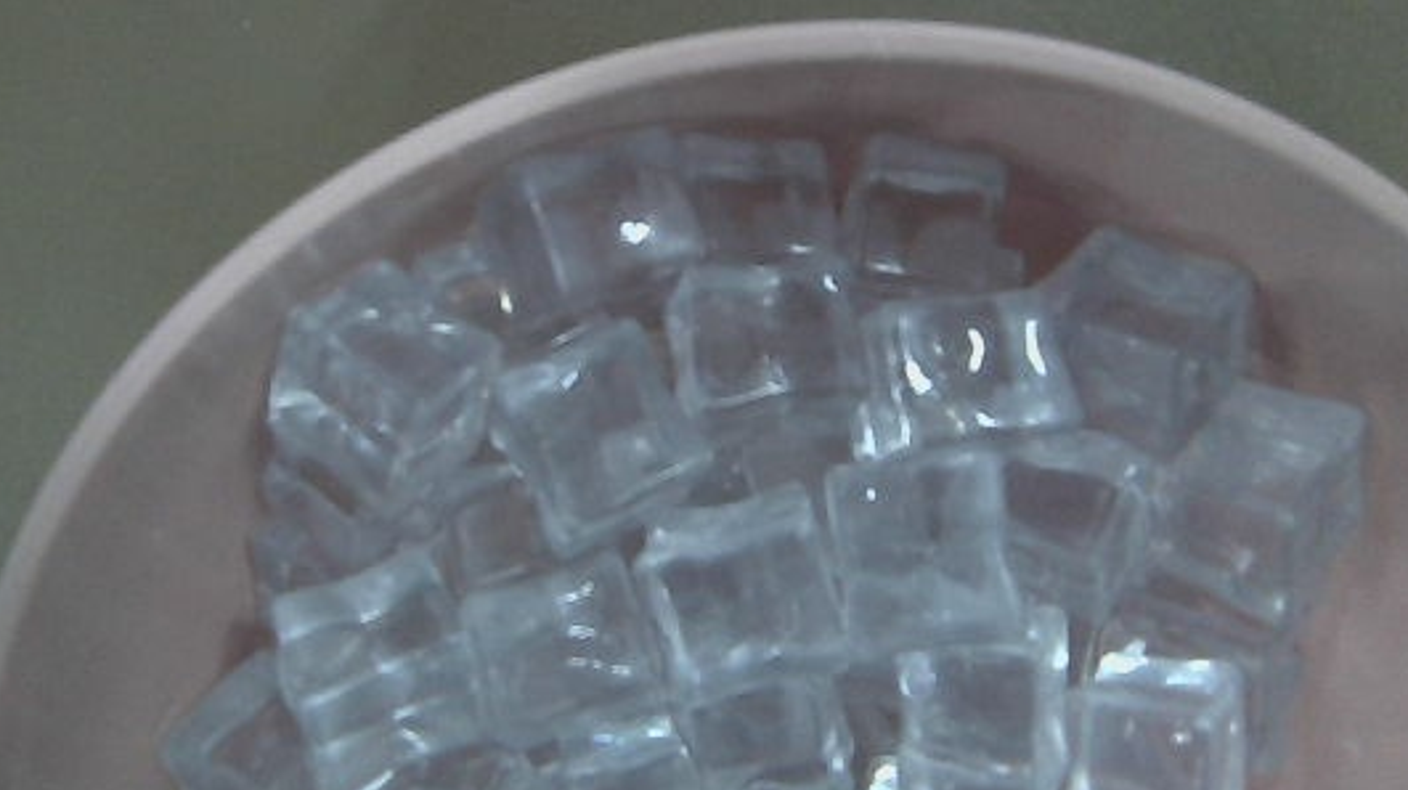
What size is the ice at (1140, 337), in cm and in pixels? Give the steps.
Actual size ~ 2.7 cm
Edges: (1112, 430), (1168, 248)
Size in pixels = sqrt((1168 - 1112)**2 + (430 - 248)**2) = 190 px
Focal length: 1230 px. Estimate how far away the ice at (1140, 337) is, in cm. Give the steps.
Depth = focal length * actual size / size in pixels = 1230 * 2.7 / 190 = 17.5 cm
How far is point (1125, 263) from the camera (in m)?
0.166
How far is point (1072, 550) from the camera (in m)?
0.173
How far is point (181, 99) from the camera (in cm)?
22.4
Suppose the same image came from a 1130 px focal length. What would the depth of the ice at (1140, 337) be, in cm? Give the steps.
Depth = focal length * actual size / size in pixels = 1130 * 2.7 / 190 = 16.1 cm
